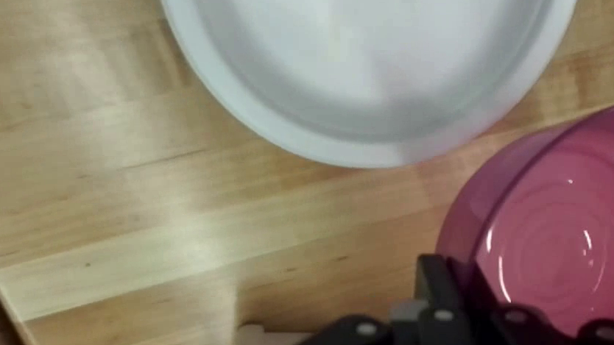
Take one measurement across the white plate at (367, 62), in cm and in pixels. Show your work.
Real span ≈ 13.8 cm
Edge pixels: (193, 67), (544, 67)
Apparent span = 544 − 193 = 351 px
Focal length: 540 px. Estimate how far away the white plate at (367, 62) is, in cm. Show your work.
Depth = focal length × real span ÷ apparent span = 540 × 13.8 ÷ 351 = 21.2 cm
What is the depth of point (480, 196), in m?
0.186
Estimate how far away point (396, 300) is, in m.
0.267
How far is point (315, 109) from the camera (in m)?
0.214
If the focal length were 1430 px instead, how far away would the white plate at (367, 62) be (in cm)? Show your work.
Depth = focal length × real span ÷ apparent span = 1430 × 13.8 ÷ 351 = 56.2 cm
